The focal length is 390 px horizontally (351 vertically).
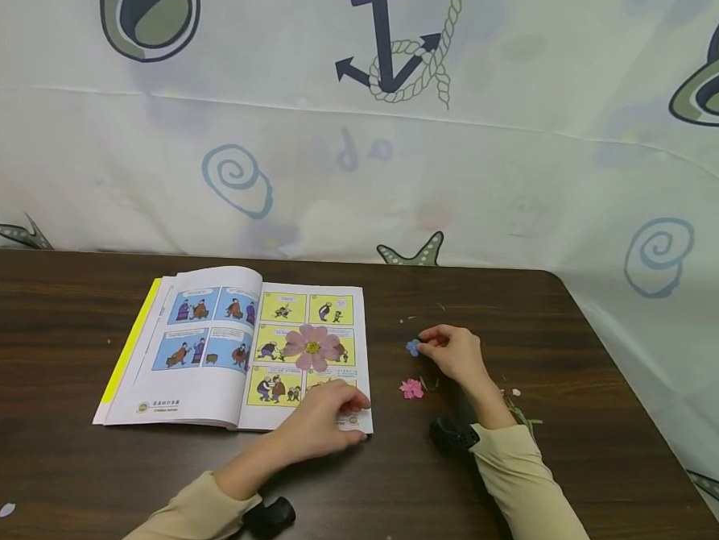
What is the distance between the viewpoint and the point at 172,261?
0.641 meters

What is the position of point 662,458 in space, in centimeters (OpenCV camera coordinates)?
(38.8, 27.0, 54.3)

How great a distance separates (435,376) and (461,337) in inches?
3.28

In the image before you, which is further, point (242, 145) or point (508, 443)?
point (242, 145)

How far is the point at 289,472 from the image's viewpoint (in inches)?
16.87

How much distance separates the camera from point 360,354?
533 millimetres

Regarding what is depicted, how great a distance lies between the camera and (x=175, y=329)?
0.490 m

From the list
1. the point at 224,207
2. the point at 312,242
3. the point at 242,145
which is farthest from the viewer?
the point at 312,242

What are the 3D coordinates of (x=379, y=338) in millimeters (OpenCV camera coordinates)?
(28, 113, 579)

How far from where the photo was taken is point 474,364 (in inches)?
19.38

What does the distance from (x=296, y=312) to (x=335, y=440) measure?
0.727 ft

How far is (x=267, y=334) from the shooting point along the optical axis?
52.9 centimetres

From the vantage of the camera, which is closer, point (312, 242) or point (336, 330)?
point (336, 330)

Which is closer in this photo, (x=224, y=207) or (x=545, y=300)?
(x=224, y=207)

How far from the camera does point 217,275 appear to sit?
0.559 meters

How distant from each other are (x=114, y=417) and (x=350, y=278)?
1.333 ft

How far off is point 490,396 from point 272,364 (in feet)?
0.876

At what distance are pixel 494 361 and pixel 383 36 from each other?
50.3 cm

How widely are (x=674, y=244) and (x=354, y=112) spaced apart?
1.552 feet

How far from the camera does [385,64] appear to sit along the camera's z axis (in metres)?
0.472

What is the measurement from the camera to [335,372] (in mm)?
509

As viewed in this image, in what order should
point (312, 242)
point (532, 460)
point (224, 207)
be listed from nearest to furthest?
point (532, 460) → point (224, 207) → point (312, 242)

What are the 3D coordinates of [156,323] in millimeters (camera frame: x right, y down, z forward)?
(-278, 81, 503)
